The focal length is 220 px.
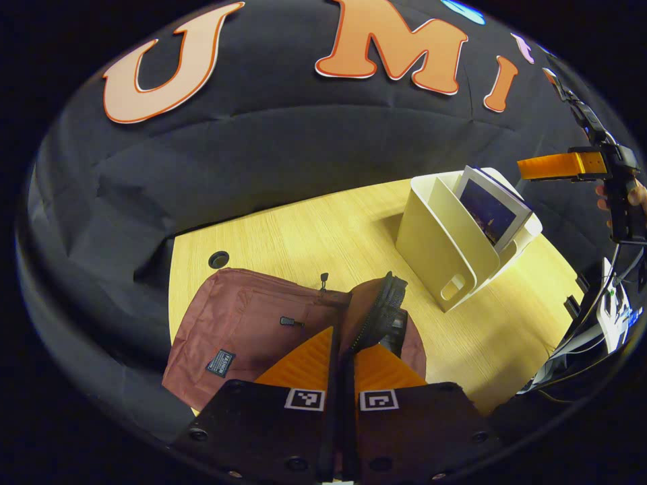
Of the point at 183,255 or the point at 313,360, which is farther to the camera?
the point at 183,255

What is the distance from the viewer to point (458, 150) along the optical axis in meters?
0.537

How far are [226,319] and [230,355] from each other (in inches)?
2.43

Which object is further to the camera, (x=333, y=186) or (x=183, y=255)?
(x=333, y=186)

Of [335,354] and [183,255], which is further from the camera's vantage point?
[183,255]

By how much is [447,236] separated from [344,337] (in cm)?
27.0

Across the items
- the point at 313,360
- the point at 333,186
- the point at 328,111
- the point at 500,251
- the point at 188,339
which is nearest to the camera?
the point at 313,360

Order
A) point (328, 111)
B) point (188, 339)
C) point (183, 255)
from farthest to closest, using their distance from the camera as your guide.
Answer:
point (183, 255) > point (328, 111) > point (188, 339)

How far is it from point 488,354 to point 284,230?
0.571 metres

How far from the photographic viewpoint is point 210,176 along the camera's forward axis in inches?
15.93

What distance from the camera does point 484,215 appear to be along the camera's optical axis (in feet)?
1.123

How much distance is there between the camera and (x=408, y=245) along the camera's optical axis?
1.407 feet

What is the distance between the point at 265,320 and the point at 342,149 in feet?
1.417

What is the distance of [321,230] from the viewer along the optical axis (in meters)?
0.522

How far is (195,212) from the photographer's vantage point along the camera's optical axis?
1.544 ft

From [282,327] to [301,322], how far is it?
0.030 m

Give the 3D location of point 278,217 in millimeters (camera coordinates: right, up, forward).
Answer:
(-119, 76, 560)

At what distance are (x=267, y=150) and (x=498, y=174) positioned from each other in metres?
0.597

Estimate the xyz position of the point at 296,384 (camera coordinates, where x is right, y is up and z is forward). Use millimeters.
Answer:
(-14, -74, 78)

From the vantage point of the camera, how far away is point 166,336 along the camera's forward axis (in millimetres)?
366

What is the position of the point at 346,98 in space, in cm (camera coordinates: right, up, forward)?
(4.1, 32.7, 33.8)

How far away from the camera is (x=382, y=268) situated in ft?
1.451

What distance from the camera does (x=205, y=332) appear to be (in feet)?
0.853
